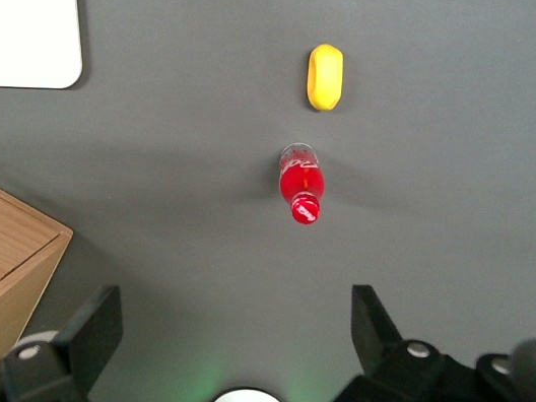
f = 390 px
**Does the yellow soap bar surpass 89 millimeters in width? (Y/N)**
N

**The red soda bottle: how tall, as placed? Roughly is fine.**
The red soda bottle stands 186 millimeters high.

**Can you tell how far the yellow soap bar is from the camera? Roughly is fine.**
The scene depth at the yellow soap bar is 479 millimeters.

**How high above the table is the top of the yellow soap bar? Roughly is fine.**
The top of the yellow soap bar is 48 millimeters above the table.

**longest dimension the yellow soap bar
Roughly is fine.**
The true length of the yellow soap bar, not its pixel size, is 80 millimeters.

